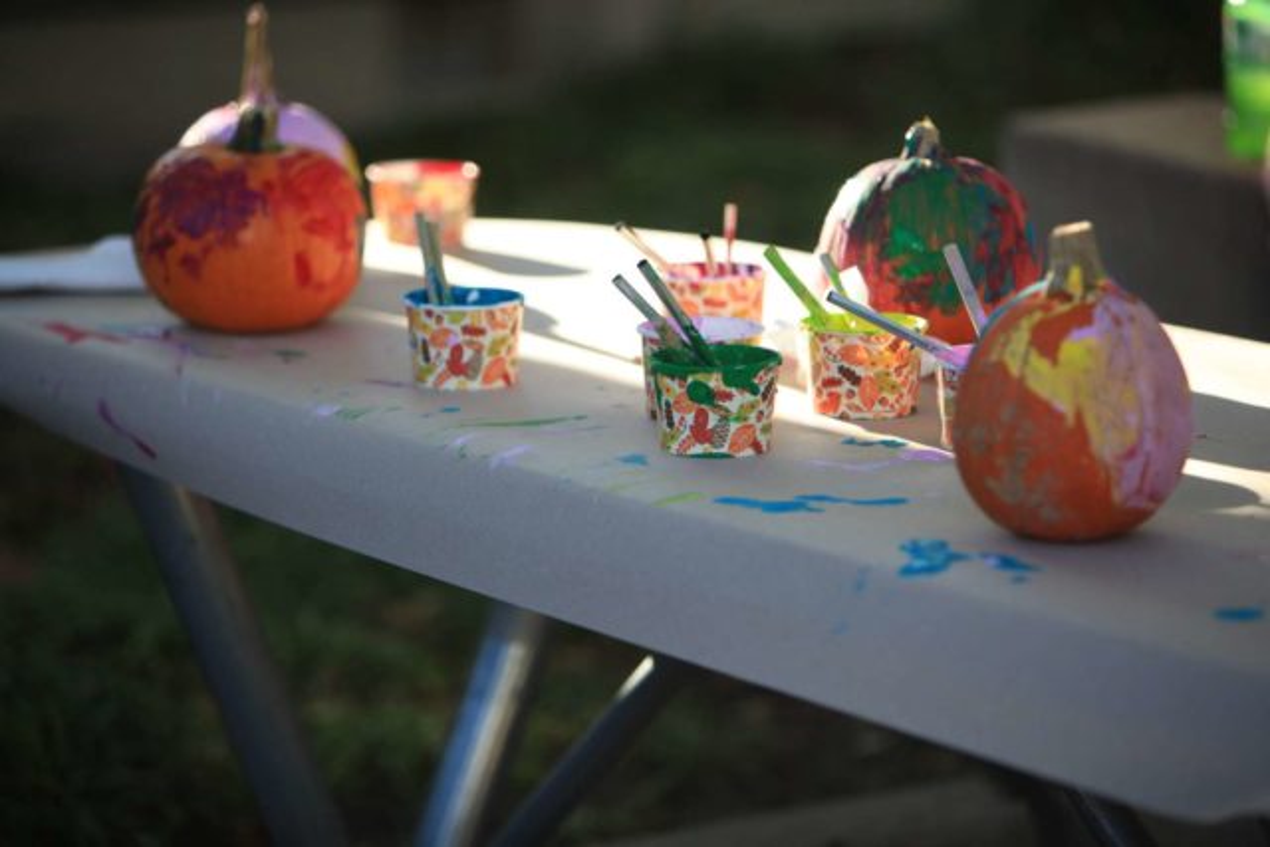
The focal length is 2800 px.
(1) To pick up the orange pumpkin at 1072,403, how wide is it across?
A. 0.14 metres
B. 0.08 metres
Solution: A
(2) Can the hand, opened 0.24 metres, get around the purple painted pumpkin at 919,231?
A. Yes
B. No
Solution: A
(3) Hey, how wide's the floral patterned paper cup at 715,401?
A. 0.08 metres
B. 0.04 metres
C. 0.02 metres
Solution: A
(4) What's the actual width across the cup with paint at 459,326?
A. 0.04 metres
B. 0.03 metres
C. 0.09 metres
D. 0.06 metres
Solution: C
